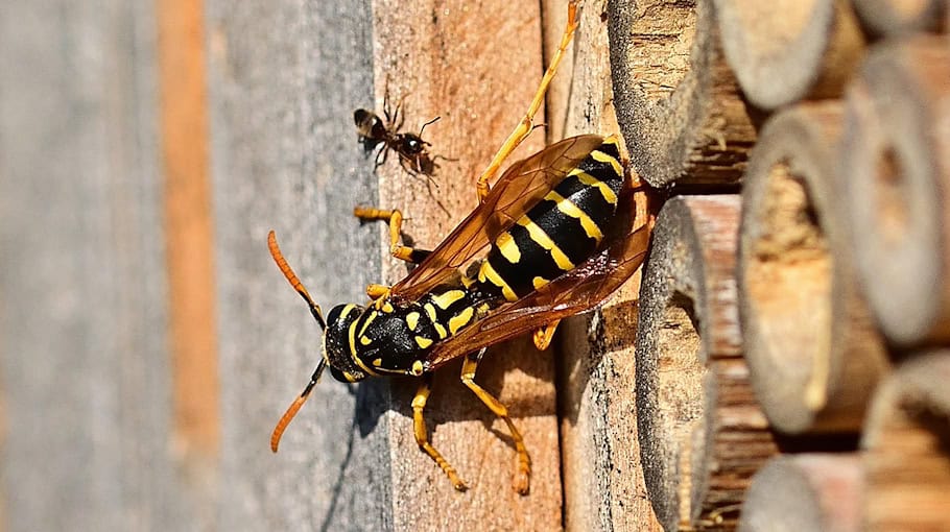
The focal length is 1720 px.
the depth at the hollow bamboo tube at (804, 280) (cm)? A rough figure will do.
8 centimetres
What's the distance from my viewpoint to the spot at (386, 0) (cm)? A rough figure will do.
11 centimetres
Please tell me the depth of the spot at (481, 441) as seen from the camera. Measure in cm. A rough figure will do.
11 centimetres
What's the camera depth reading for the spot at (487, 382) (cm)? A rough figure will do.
11 centimetres
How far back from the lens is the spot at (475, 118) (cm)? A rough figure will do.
11 centimetres
